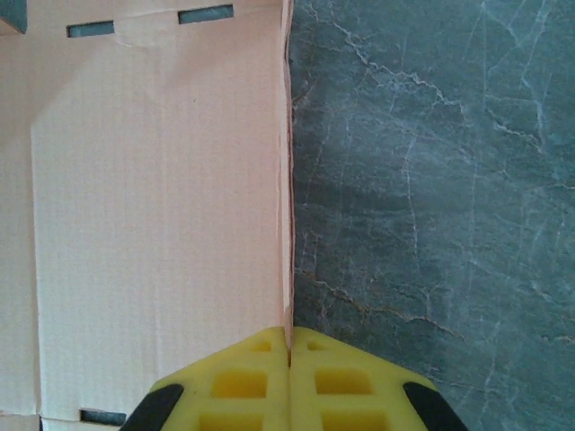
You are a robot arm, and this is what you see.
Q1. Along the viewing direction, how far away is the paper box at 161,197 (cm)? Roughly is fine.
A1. 12

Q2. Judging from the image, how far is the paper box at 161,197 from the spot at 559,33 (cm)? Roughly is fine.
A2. 13

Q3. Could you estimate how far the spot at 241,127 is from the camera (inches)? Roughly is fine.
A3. 5

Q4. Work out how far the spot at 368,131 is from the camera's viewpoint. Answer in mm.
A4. 111

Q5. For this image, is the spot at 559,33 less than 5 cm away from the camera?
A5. No

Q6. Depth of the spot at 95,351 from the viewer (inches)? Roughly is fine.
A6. 5

